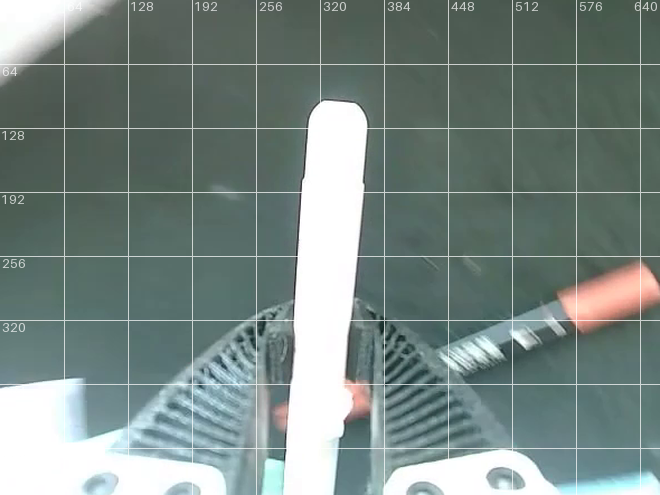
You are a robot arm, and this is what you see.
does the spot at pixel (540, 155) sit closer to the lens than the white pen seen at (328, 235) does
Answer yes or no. no
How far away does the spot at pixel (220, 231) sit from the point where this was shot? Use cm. The scene depth at the spot at pixel (220, 231) is 32.8 cm.
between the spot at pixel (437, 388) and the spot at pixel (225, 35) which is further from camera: Between the spot at pixel (225, 35) and the spot at pixel (437, 388), the one that lies farther from the camera is the spot at pixel (225, 35).
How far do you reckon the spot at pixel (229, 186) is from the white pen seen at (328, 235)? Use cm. The distance separating the spot at pixel (229, 186) and the white pen seen at (328, 235) is roughly 22.8 cm.
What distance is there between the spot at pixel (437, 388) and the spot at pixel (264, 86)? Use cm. The distance of the spot at pixel (437, 388) from the spot at pixel (264, 86) is about 27.7 cm.
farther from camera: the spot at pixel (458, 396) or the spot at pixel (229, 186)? Of the two, the spot at pixel (458, 396) and the spot at pixel (229, 186), the farther is the spot at pixel (229, 186).
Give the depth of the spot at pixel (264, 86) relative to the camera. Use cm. The photo places the spot at pixel (264, 86) at a depth of 33.5 cm.
